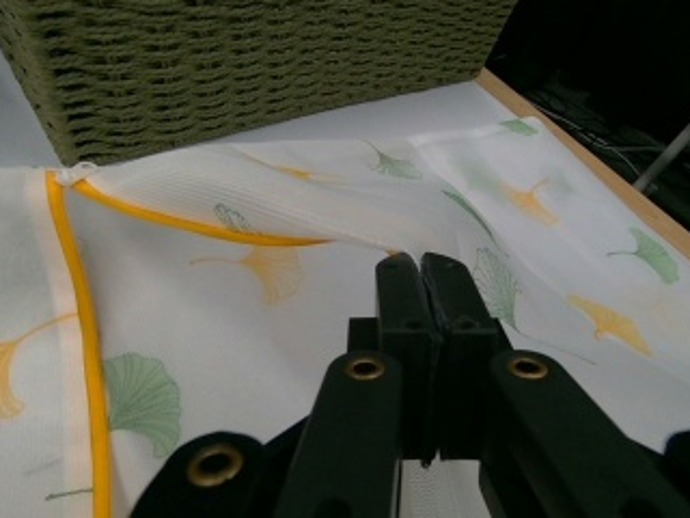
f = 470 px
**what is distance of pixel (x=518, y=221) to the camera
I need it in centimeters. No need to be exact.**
35 cm.

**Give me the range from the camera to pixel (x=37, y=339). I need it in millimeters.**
219 mm.

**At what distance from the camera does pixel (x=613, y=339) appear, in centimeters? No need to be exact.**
30 cm.

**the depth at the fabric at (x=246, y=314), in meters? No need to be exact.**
0.25 m.

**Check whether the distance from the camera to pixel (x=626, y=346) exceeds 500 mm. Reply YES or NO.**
NO.

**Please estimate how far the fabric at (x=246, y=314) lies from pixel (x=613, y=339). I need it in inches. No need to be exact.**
9 in.

